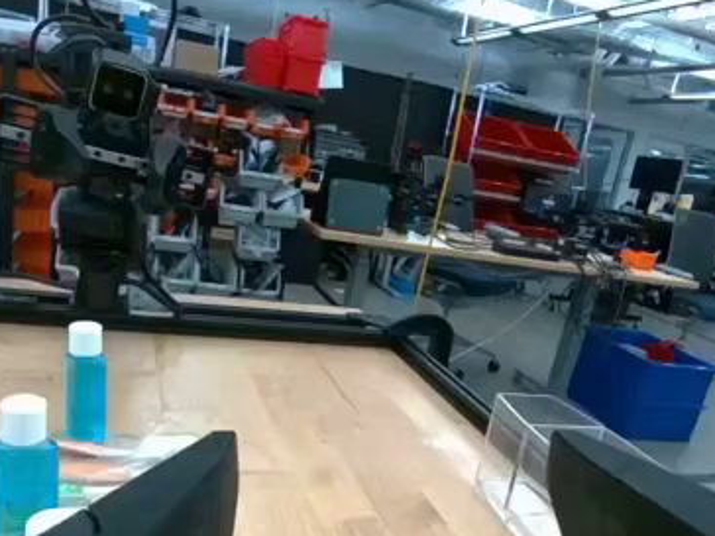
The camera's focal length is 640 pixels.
| fingertip approach offset of the blue bottle seen at (20, 452) | 0.19 metres |
| jaw tips to the white cap seen at (24, 409) forward along the tool axis | 0.19 metres |
| lateral correction for the blue bottle seen at (20, 452) | Left |
| the white cap seen at (24, 409) L/R of the fingertips | Left |
